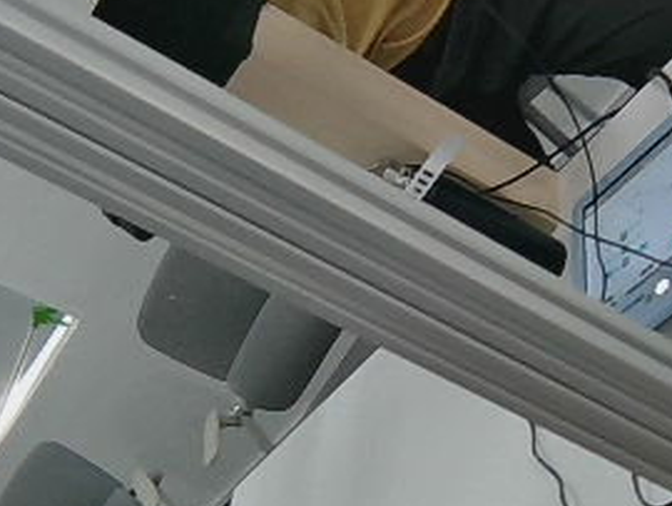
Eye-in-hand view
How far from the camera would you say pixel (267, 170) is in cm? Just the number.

44.9

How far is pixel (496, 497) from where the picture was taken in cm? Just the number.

113.6

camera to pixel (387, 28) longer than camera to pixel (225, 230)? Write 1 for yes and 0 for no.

1

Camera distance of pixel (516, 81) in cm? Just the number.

160.4

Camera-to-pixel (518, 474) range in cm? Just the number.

111.8

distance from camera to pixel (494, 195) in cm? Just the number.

125.1

